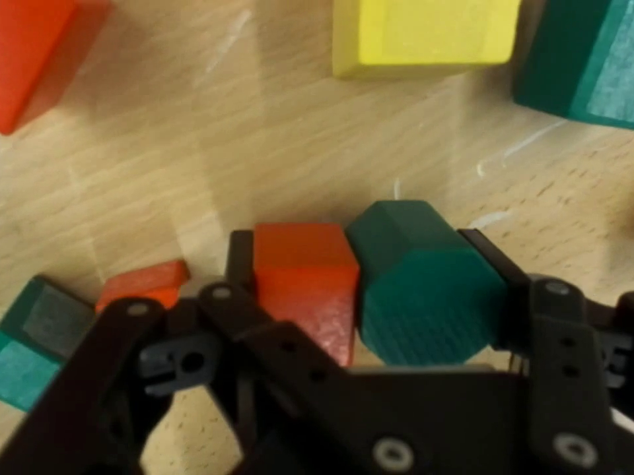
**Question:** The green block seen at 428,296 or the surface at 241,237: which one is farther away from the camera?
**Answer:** The surface at 241,237

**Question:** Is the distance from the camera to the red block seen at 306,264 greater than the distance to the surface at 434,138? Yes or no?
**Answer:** No

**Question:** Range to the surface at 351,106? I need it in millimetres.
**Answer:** Approximately 156 mm

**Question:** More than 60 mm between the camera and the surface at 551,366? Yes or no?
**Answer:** Yes

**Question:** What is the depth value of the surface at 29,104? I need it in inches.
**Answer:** Approximately 4.2 in

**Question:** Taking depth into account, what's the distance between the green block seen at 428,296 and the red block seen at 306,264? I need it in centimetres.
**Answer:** Approximately 3.3 cm

